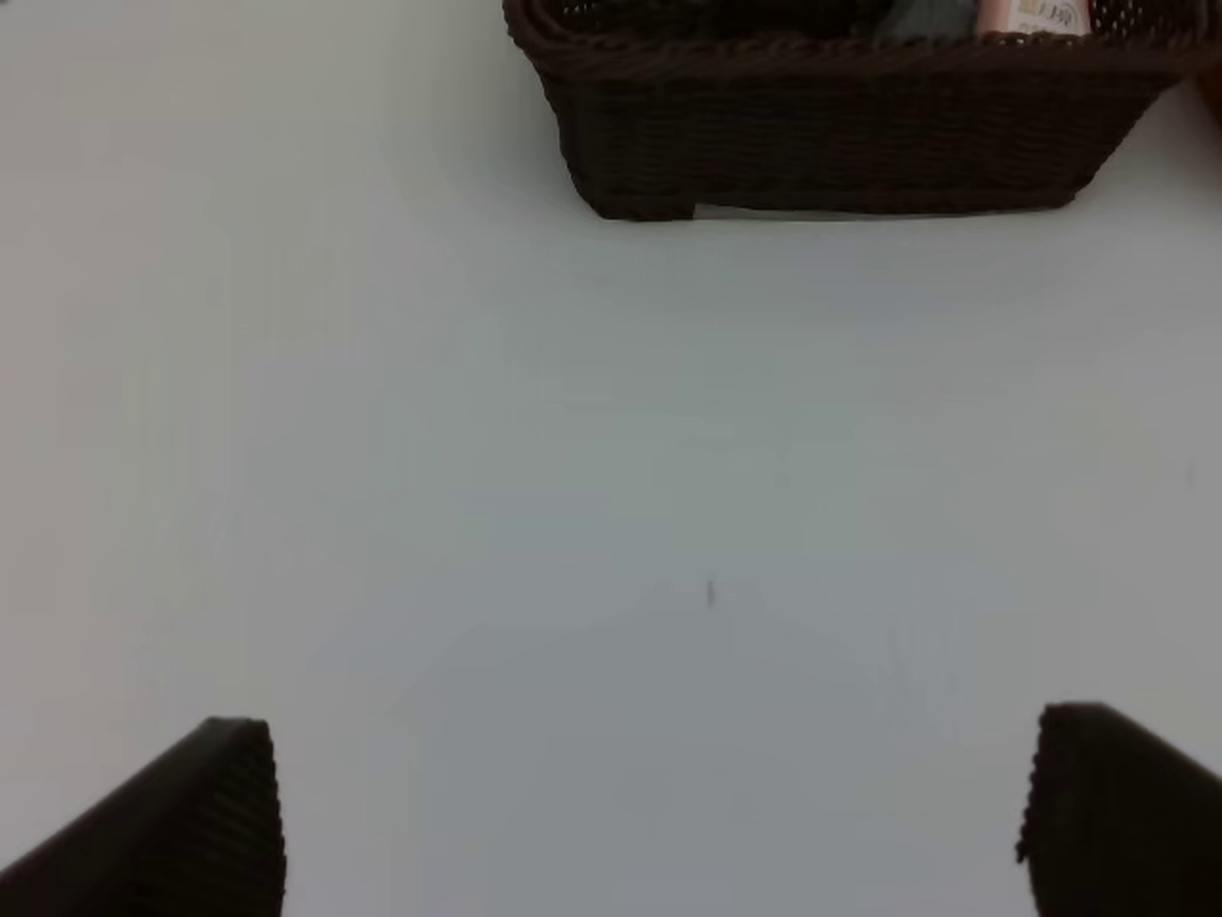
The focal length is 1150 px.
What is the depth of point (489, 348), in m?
0.476
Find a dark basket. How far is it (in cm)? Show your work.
Pixel: (842, 134)
Endpoints: (552, 110), (1144, 110)
Span in the image = 1144 - 552 = 592 px
Actual span ≈ 24.3 cm
Distance from the camera = focal length * actual span / span in the image = 1150 * 24.3 / 592 = 47.2 cm
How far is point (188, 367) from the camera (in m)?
0.462
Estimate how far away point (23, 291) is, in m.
0.484
